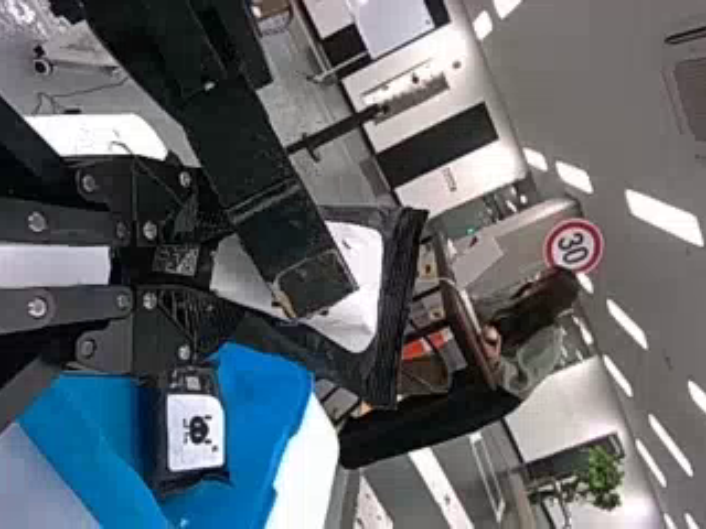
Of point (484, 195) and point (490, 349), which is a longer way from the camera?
Point (484, 195).

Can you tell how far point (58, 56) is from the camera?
Approx. 185 cm.

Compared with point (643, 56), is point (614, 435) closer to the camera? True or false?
False.

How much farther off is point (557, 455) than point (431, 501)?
Approx. 307 cm.

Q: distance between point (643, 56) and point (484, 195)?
Approx. 375 cm.

